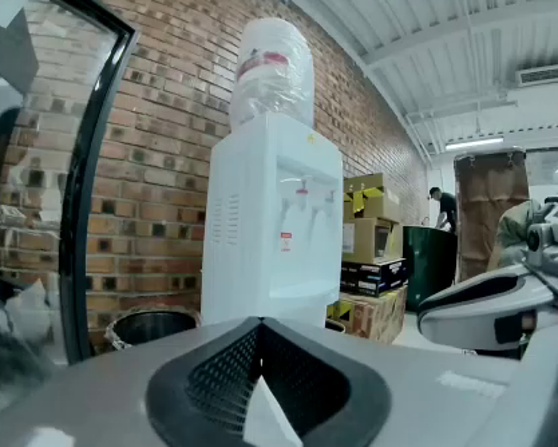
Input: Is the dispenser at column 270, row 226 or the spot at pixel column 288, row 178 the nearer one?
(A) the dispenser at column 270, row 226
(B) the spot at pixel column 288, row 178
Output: A
